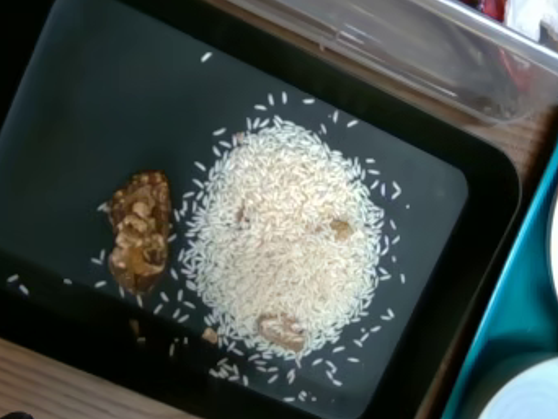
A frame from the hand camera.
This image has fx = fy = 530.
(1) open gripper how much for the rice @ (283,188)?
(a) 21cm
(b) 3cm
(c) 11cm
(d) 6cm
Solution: c
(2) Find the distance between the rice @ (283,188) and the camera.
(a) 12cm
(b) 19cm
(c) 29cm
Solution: c
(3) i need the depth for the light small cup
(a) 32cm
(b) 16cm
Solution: a
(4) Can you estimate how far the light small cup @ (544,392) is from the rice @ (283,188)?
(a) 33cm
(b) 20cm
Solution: b
